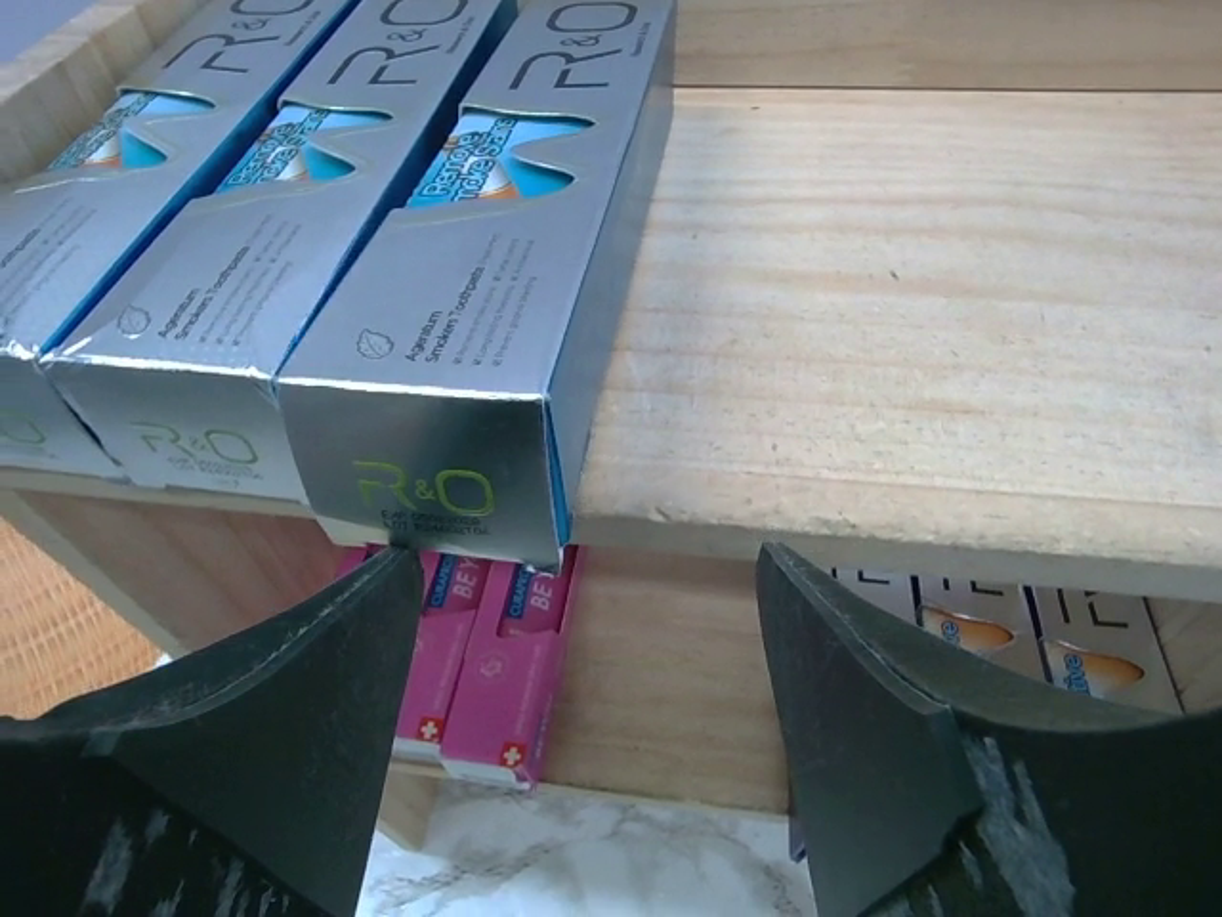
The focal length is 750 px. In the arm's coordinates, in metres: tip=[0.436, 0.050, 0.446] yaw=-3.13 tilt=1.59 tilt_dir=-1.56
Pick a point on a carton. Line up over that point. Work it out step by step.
Carton: at (79, 220)
Spot straight below the gripper: (586, 569)
Error right in the image ≈ -0.111 m
Error up in the image ≈ 0.066 m
Image right, in the arm's axes = (cos(yaw), sin(yaw)) = (cos(-3.13), sin(-3.13)) = (-1.000, -0.012)
Image up, in the arm's axes = (-sin(yaw), cos(yaw)) = (0.012, -1.000)
Move = error right × image right + error up × image up = -0.111 × (-1.000, -0.012) + 0.066 × (0.012, -1.000) = (0.112, -0.065) m
New position = tip + move = (0.436, 0.050) + (0.112, -0.065) = (0.548, -0.015) m
Length of the move = √(0.112² + (-0.065)²) = 0.129 m
Lined up already (within 0.02 m)? 0.129 ≥ 0.02, so no
